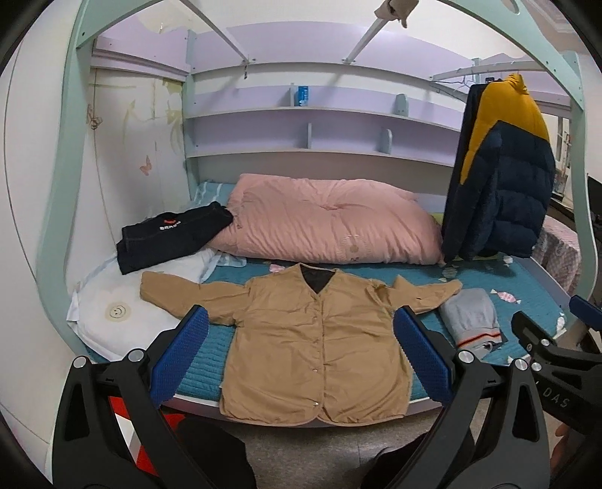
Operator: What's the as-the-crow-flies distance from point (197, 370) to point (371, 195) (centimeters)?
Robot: Around 94.0 centimeters.
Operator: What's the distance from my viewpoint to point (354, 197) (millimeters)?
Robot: Depth: 985 millimeters.
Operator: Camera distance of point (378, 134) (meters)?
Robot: Roughly 1.248 meters.
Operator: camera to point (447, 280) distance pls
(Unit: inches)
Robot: It's about 33.5 inches away.
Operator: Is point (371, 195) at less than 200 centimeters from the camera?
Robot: yes
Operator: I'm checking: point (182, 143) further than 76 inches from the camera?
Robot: no
